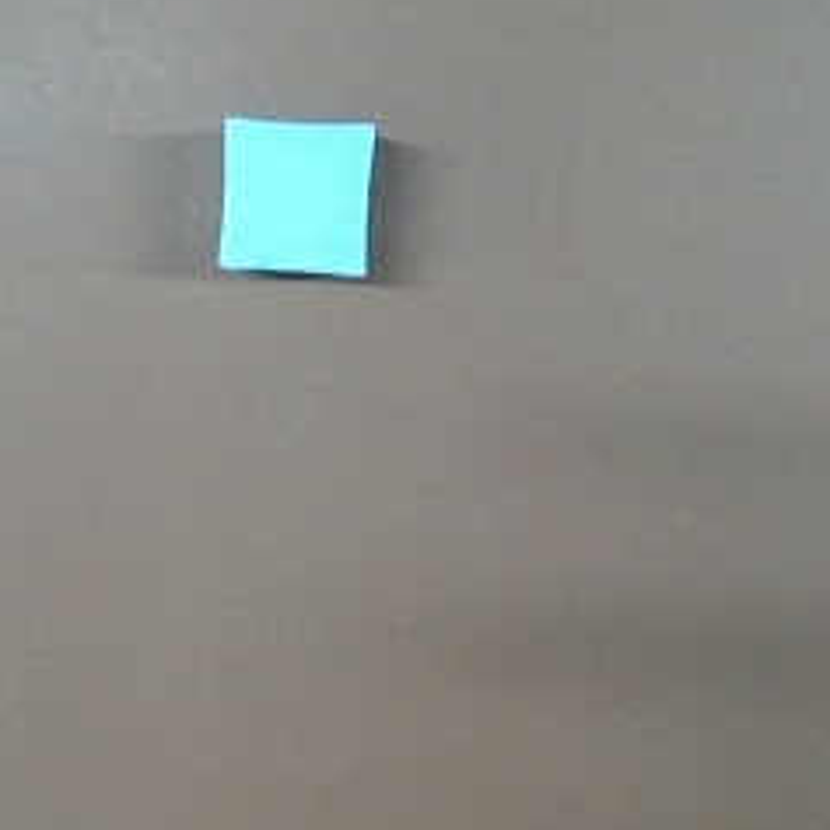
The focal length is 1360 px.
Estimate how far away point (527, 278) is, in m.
0.60
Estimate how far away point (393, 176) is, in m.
0.60
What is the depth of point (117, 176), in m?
0.60
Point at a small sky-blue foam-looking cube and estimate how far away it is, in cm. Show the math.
Pixel: (295, 180)
Opposite edges: (293, 270), (299, 123)
Size in the image = √((299 - 293)² + (270 - 123)²) = 147 px
True size ≈ 6.2 cm
Distance = focal length × true size / size in the image = 1360 × 6.2 / 147 = 57.4 cm
